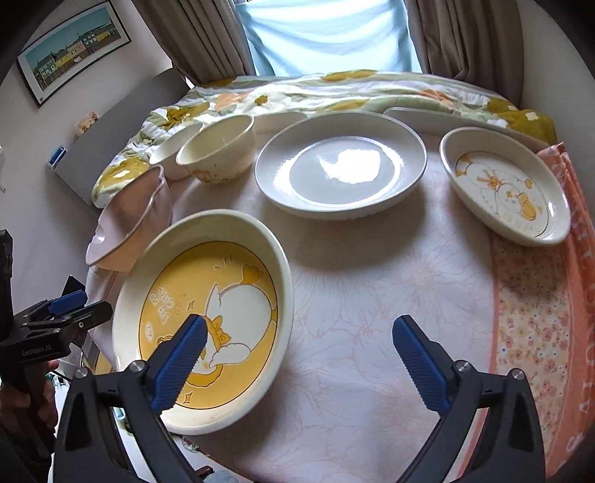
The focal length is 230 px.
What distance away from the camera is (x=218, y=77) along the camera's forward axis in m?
1.177

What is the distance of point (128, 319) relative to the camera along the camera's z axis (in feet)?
0.585

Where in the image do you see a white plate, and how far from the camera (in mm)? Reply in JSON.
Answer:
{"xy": [340, 167], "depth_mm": 237}

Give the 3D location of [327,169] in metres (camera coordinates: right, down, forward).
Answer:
(0.033, -0.093, 0.240)

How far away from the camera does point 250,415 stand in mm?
133

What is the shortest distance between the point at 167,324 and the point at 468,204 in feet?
0.968

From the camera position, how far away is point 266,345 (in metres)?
0.152

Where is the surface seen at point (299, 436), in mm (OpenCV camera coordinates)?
(1, 125, 118)

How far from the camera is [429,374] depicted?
0.219 ft

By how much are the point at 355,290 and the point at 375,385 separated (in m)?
0.072

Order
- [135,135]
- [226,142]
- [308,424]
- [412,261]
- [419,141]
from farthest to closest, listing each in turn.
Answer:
[135,135]
[226,142]
[419,141]
[412,261]
[308,424]

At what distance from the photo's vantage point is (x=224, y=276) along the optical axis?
0.631 feet

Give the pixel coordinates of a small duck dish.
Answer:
[505,185]

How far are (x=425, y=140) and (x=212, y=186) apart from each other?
0.943 ft

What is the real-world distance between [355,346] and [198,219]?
177 millimetres

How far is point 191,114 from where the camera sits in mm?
946

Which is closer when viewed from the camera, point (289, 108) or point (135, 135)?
point (289, 108)

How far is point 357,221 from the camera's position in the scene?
0.642 ft

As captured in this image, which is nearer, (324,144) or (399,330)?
(399,330)
